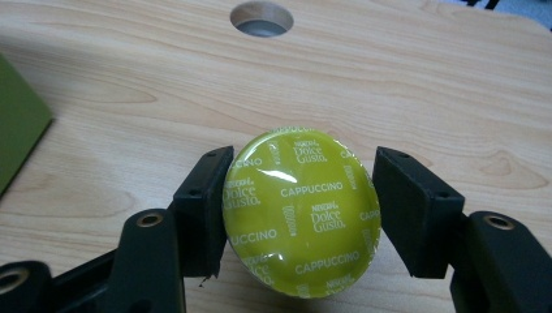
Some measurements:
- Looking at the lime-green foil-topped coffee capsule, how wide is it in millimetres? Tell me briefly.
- About 44 millimetres across.
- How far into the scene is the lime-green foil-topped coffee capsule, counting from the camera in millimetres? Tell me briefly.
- Somewhere near 76 millimetres.
